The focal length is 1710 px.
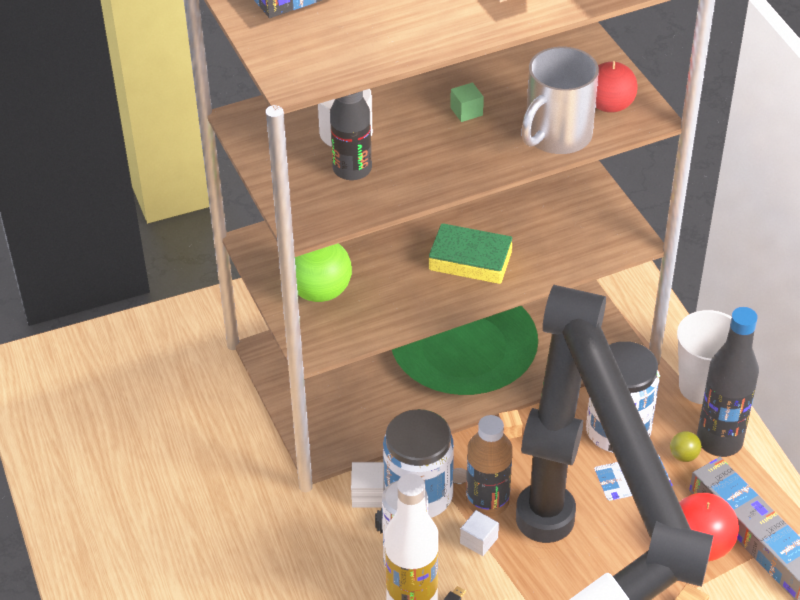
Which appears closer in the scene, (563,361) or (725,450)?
(563,361)

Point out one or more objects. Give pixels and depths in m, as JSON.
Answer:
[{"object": "mug", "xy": [560, 100], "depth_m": 1.894}, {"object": "sponge", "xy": [470, 253], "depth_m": 2.090}]

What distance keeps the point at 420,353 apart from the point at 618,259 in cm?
31.5

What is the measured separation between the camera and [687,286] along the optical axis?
342.2 cm

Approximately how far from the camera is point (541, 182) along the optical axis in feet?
7.273

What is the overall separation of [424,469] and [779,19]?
84.2cm

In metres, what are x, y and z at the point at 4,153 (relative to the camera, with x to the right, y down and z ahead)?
(-0.704, -0.261, 3.046)

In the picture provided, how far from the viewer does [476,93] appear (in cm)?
198.3

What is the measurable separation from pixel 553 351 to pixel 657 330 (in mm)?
333

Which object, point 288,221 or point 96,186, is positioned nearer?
point 288,221

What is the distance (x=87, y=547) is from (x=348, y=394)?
391 millimetres

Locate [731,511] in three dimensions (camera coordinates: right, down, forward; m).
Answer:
(0.394, 0.251, 2.034)

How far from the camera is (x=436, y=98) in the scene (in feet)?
6.631

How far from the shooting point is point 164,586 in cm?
204.7

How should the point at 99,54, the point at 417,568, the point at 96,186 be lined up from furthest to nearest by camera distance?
1. the point at 96,186
2. the point at 99,54
3. the point at 417,568

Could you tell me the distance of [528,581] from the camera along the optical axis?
2.045 metres

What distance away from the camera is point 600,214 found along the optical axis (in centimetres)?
217.5

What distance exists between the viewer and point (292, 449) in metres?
2.177
